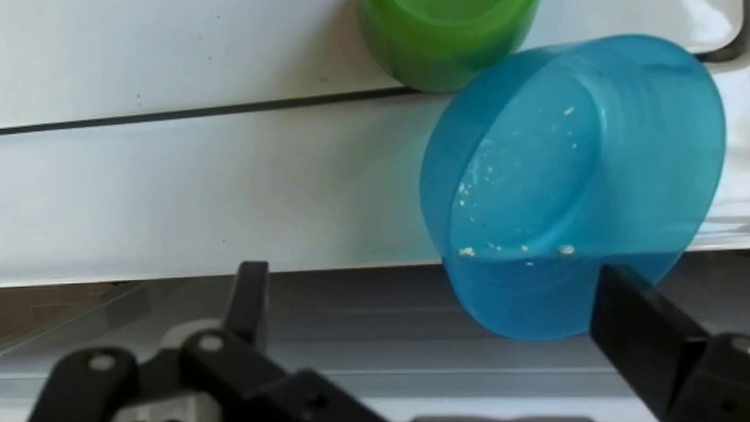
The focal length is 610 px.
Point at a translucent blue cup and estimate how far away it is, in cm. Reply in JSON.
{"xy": [576, 152], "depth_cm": 26.8}
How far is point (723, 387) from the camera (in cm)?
9.5
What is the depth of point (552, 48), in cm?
20.9
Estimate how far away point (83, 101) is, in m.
0.32
